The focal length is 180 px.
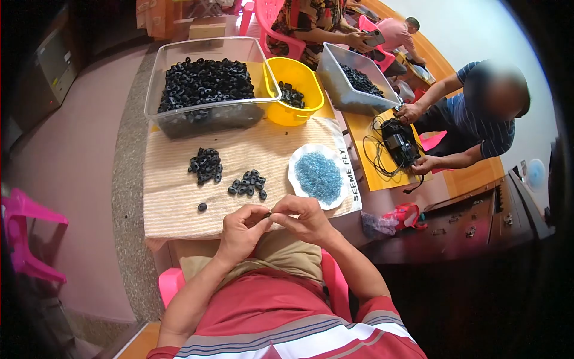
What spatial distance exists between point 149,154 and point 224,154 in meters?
0.207

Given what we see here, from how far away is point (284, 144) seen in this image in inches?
20.14

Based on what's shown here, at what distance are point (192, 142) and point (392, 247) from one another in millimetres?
1313

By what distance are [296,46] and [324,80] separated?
356mm

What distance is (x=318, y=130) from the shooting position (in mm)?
566

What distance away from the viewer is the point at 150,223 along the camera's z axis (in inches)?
13.13

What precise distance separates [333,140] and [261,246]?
39.5 cm

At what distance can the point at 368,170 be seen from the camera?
59.1cm

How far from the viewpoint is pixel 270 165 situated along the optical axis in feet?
1.560

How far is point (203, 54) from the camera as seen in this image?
3.783 feet

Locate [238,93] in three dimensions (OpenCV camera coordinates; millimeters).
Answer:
(-126, -253, 469)

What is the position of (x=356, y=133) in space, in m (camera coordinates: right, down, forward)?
(0.280, -0.188, 0.645)

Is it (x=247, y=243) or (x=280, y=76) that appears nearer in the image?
(x=247, y=243)

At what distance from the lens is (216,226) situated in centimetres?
38.5

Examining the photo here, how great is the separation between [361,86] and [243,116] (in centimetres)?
48.3

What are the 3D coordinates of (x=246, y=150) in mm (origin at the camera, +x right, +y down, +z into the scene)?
(-94, -81, 461)

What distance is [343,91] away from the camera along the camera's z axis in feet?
1.799

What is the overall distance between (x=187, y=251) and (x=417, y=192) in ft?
6.177

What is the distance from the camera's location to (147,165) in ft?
1.213
